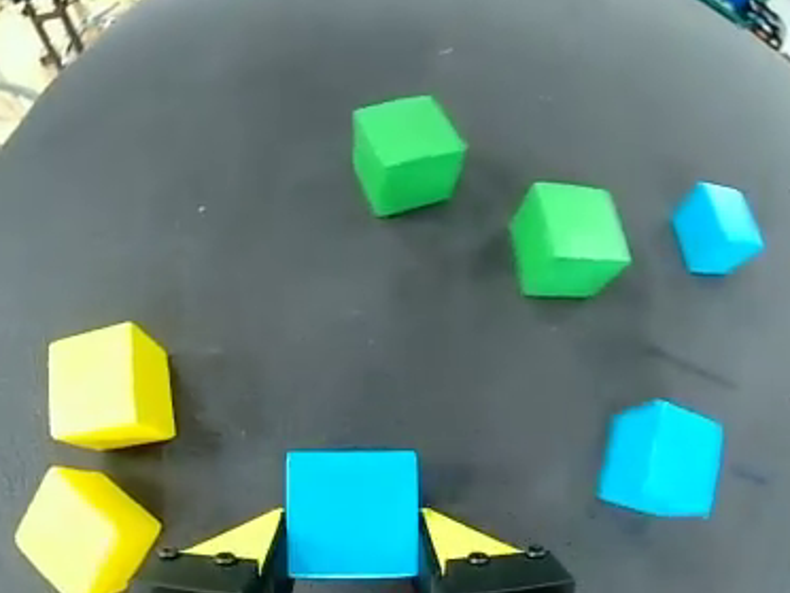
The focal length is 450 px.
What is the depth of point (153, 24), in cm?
20.2
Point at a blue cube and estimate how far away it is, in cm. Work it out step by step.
Position in the image: (351, 511)
Edge pixels: (285, 515), (419, 515)
Size in pixels = 419 - 285 = 134 px
Physical size ≈ 3.1 cm
Depth = focal length * physical size / size in pixels = 450 * 3.1 / 134 = 10.4 cm
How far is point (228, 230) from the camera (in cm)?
15.6
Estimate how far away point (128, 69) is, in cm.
18.8
